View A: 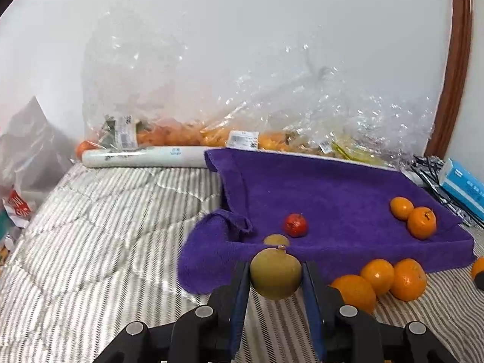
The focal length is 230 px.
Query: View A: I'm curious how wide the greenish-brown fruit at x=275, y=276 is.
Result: 28 mm.
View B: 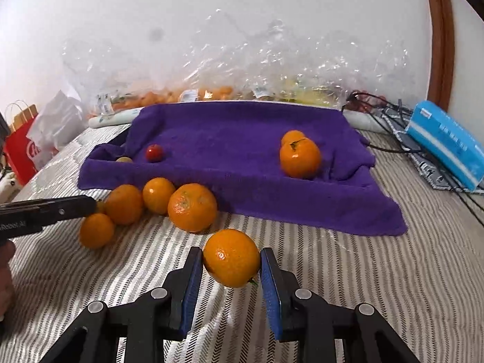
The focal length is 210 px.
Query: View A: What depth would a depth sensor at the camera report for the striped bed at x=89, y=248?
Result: 175 mm.
